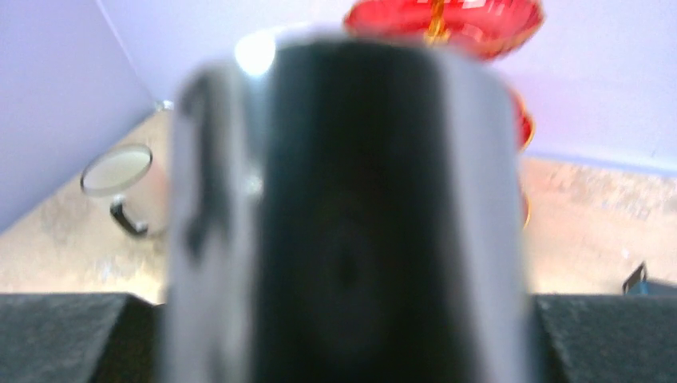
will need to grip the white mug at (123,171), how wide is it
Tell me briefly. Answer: Approximately 3.2 inches.
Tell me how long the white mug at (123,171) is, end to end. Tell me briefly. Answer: About 4.6 inches, I think.
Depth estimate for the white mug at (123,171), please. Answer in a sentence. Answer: The camera is 18.3 inches from the white mug at (123,171).
